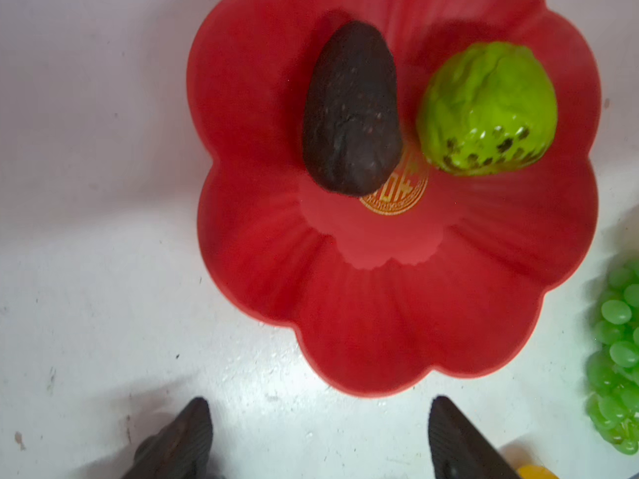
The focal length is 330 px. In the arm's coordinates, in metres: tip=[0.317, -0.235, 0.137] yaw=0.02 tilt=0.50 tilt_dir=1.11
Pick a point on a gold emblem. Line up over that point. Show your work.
Gold emblem: pixel (396, 197)
Where the gripper would land: (279, 333)
Offset right in the picture ~ 0.089 m
Offset up in the picture ~ 0.069 m
Picture right, in the arm's axes = (cos(yaw), sin(yaw)) = (cos(0.02), sin(0.02)) = (1.000, 0.020)
Picture up, in the arm's axes = (-sin(yaw), cos(yaw)) = (-0.020, 1.000)
Move = offset right * picture right + offset up * picture up = 0.089 * (1.000, 0.020) + 0.069 * (-0.020, 1.000) = (0.088, 0.071) m
New position = tip + move = (0.317, -0.235) + (0.088, 0.071) = (0.405, -0.164) m
Length of the move = sqrt(0.088**2 + 0.071**2) = 0.113 m
Lined up to begin with (within 0.02 m)? 0.113 >= 0.02, so no
